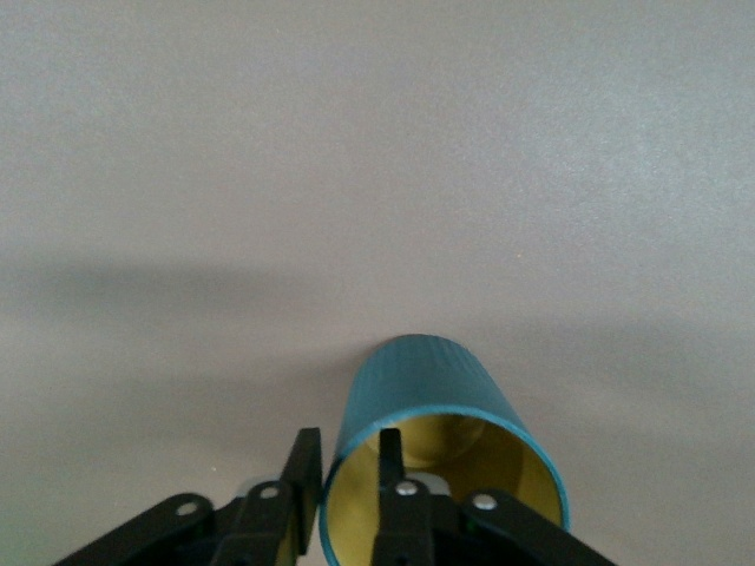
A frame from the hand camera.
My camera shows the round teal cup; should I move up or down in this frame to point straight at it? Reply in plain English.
That's a move up.
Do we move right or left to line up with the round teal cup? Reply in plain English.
Going by the photo, right.
